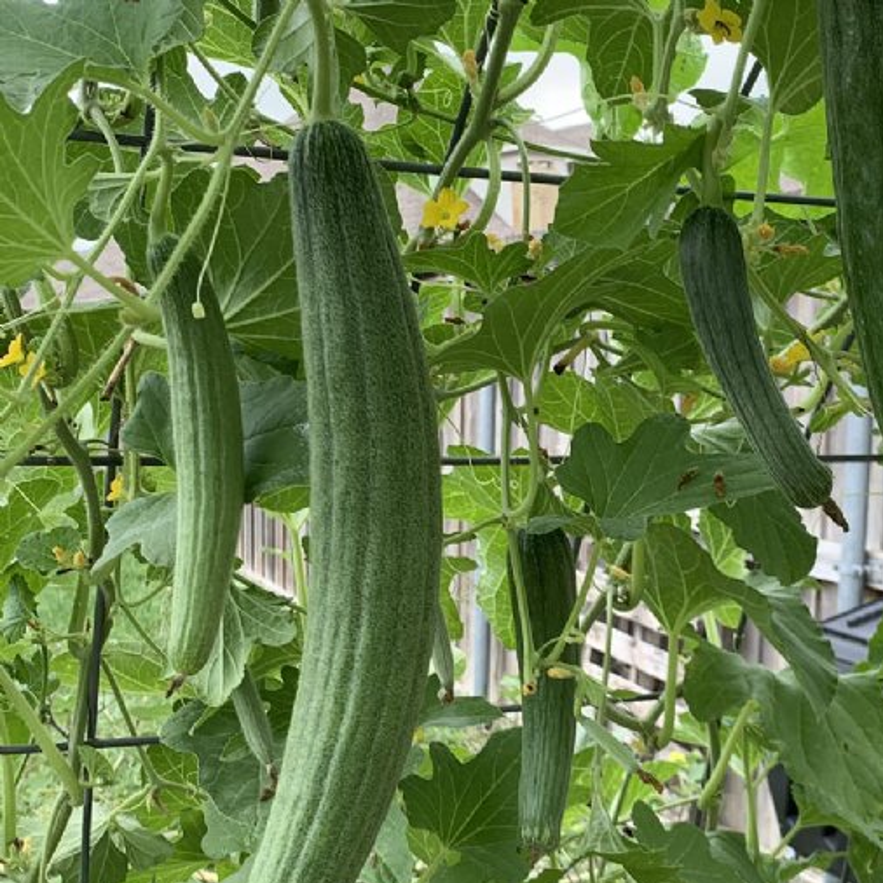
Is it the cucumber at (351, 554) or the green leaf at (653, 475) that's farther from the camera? the green leaf
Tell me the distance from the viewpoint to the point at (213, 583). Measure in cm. 91.5 centimeters
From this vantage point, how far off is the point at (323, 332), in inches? 33.7 inches
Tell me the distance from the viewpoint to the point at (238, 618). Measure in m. 1.110 meters
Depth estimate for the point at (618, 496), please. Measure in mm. 1100 millimeters
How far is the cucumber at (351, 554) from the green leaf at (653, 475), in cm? 29.4 centimeters
